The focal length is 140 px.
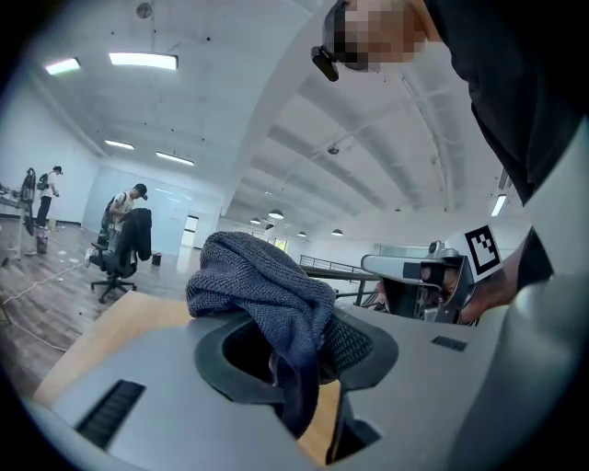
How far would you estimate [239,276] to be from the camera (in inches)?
3.07

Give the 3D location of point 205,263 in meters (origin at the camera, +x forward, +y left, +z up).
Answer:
(0.086, 0.061, -0.019)

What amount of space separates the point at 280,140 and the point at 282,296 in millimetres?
3462

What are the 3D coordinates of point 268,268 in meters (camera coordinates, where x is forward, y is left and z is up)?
(0.082, 0.016, -0.020)

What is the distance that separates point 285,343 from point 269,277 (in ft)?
0.153

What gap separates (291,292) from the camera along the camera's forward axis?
0.084 meters

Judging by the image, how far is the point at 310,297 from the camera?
0.084 metres

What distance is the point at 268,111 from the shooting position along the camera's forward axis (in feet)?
2.892

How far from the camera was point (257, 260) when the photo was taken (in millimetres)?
82

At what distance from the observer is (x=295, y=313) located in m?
0.079

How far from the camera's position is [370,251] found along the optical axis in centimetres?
567.6

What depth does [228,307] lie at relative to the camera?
0.075 meters

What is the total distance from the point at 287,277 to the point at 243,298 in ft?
0.098

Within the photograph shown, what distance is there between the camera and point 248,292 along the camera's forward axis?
0.076 metres

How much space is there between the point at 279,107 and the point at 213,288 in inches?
50.01

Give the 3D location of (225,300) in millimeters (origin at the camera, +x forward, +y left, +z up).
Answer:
(74, 41, -39)
